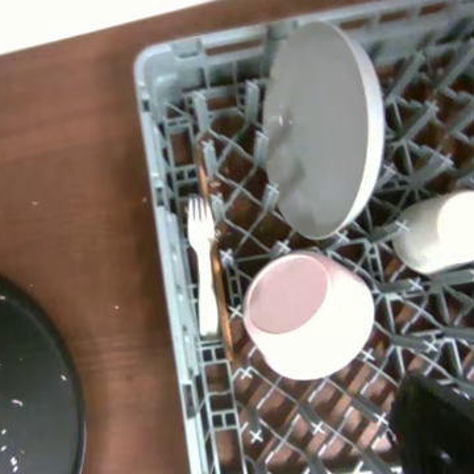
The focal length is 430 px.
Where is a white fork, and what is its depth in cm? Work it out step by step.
Position in the image: (199, 219)
Opposite edges: (199, 196), (205, 336)
Span in the image = √((205 − 199)² + (336 − 196)²) = 140 px
Actual span ≈ 15.0 cm
Distance = focal length × actual span ÷ span in the image = 430 × 15.0 ÷ 140 = 46.1 cm
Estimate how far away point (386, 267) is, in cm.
45.9
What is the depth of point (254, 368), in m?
0.454
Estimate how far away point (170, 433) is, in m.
0.464
